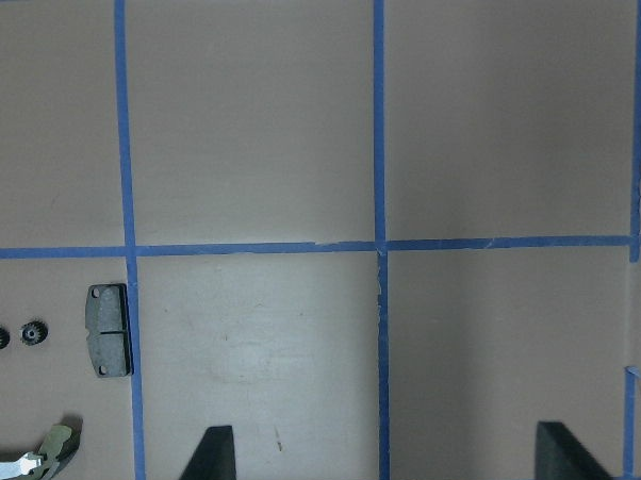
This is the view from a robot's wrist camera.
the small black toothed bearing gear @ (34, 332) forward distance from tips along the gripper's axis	0.305 m
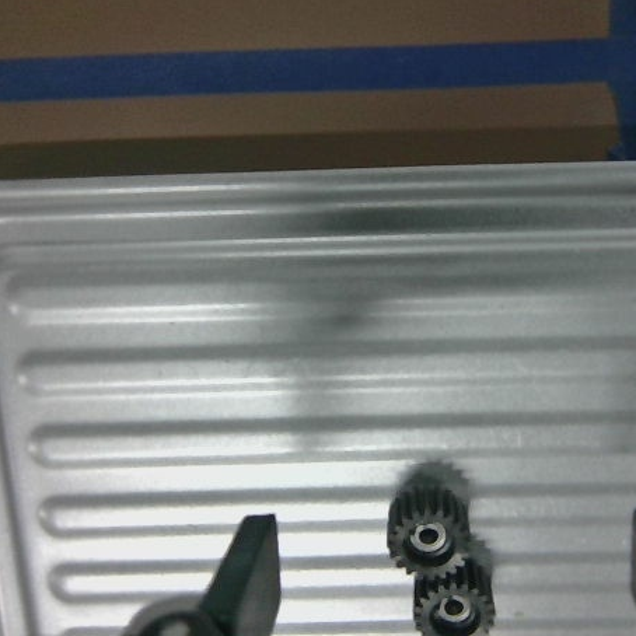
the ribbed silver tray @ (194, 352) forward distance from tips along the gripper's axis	0.013 m
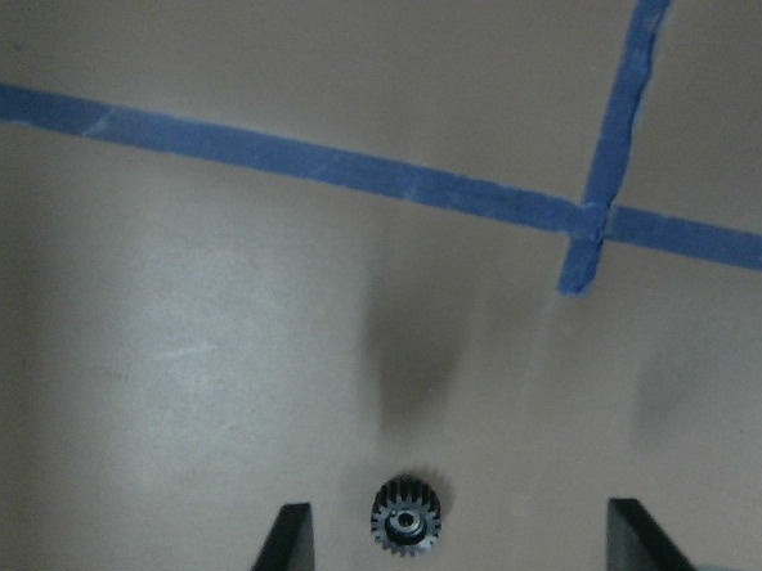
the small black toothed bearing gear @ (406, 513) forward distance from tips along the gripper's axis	0.025 m
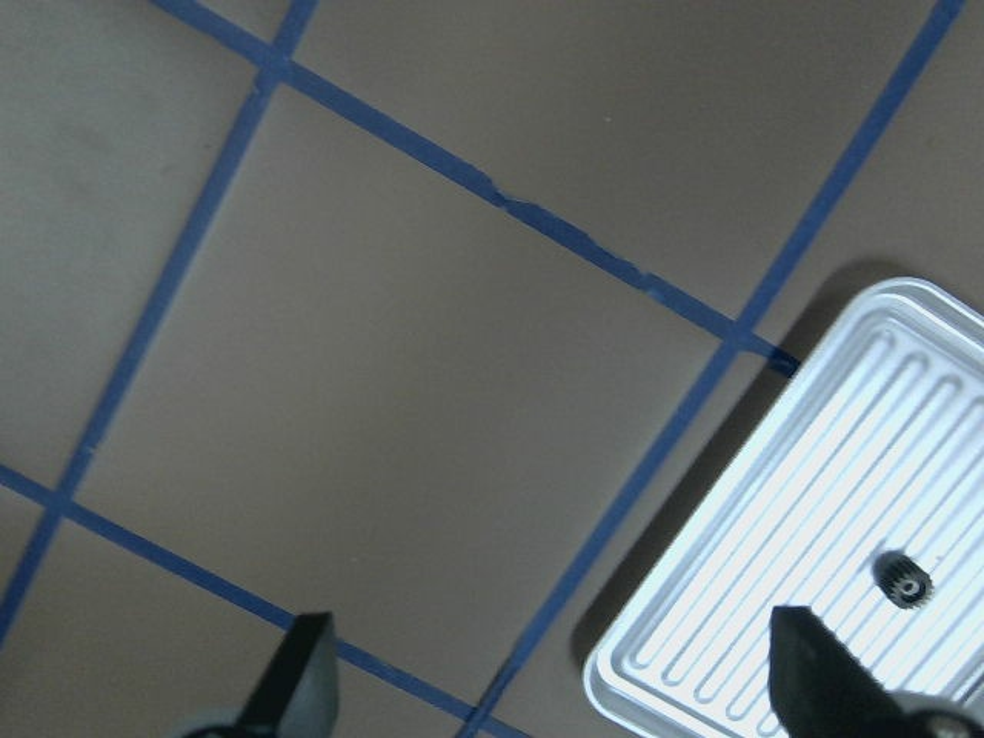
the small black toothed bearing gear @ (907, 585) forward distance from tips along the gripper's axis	0.187 m
